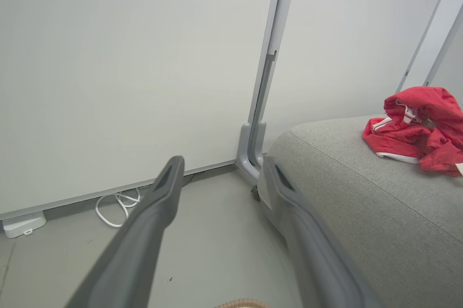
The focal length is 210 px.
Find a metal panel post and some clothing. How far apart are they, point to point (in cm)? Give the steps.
Metal panel post: pixel (257, 149), depth: about 87.9 cm
Clothing: pixel (423, 128), depth: about 37.3 cm
Gap in the image plane: about 24.9 cm
Depth gap = 87.9 - 37.3 = 50.6 cm
Total distance = sqrt(gap in the image plane^2 + depth gap^2) = sqrt(24.9^2 + 50.6^2) = 56.4 cm
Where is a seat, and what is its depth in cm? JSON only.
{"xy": [385, 205], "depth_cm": 34.2}
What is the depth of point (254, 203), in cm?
75.9
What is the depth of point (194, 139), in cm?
70.2
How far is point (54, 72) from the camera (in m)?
0.428
